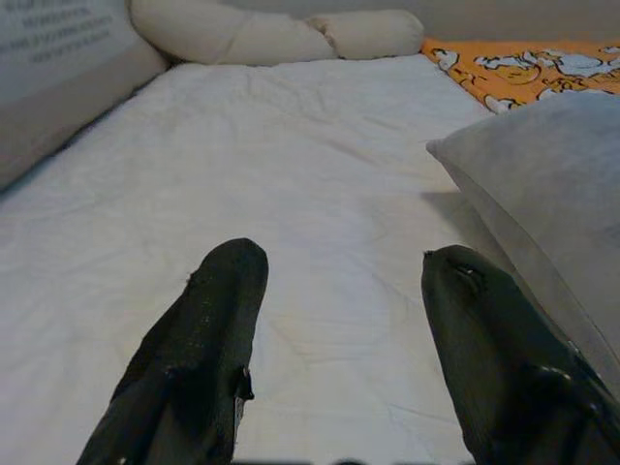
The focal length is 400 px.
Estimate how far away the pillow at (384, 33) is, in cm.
104.3
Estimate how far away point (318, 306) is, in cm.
33.6
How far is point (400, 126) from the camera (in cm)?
65.8
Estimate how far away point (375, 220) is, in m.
0.439
